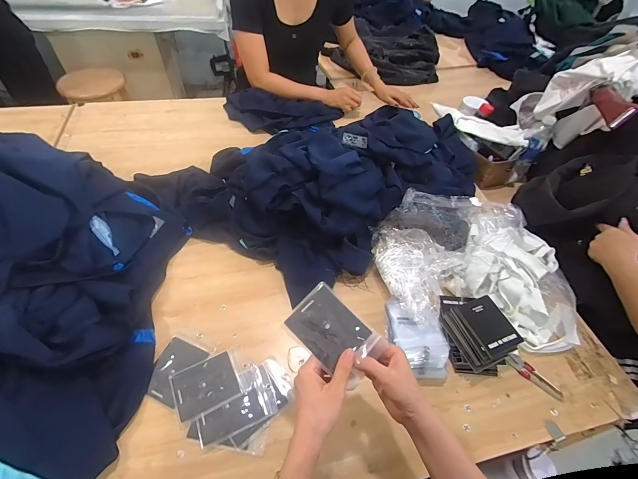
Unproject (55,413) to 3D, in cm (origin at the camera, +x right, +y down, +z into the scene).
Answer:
(-39.0, 25.8, 44.7)

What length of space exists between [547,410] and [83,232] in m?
0.880

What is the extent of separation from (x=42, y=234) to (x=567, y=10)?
8.002 feet

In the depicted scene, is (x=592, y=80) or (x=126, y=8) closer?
(x=592, y=80)

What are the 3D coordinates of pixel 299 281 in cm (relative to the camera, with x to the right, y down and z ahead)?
(-4.3, 9.2, 65.4)

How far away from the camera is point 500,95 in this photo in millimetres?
1214

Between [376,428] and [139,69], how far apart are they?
2125mm

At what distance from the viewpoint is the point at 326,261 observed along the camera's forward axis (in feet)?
2.193

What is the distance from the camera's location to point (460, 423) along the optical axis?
1.664 ft

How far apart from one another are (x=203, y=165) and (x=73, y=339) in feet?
1.773

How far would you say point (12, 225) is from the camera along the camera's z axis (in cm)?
48.6

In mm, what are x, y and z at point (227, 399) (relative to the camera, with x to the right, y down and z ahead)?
(-154, 269, 507)

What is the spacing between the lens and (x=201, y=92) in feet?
8.167

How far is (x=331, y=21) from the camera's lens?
106.2 cm

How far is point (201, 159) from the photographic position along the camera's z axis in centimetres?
87.5

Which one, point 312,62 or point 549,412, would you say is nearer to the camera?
point 549,412

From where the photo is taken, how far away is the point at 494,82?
1248 mm

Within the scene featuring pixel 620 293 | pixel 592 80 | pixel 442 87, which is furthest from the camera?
pixel 442 87

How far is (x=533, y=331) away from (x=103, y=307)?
0.808m

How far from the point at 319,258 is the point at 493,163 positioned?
603 millimetres

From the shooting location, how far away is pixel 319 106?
105.4cm

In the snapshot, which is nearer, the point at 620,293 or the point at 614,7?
the point at 620,293

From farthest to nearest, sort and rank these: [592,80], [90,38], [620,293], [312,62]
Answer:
[90,38], [312,62], [592,80], [620,293]
